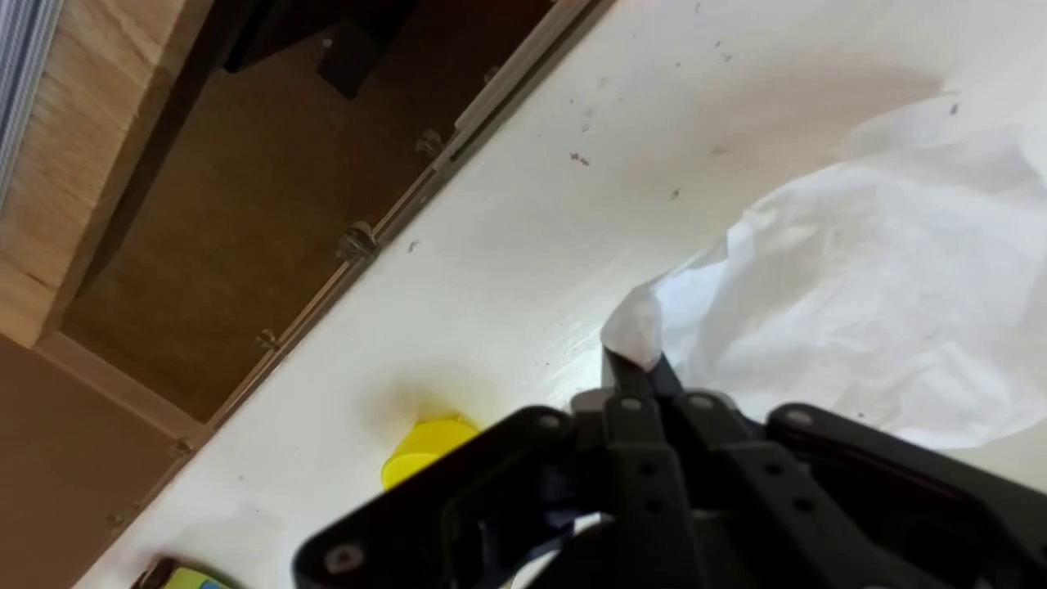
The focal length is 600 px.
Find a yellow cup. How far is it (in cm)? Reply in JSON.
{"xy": [438, 436], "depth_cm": 30.8}
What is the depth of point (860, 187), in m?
0.178
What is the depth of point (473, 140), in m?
0.238
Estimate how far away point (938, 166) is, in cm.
17.9
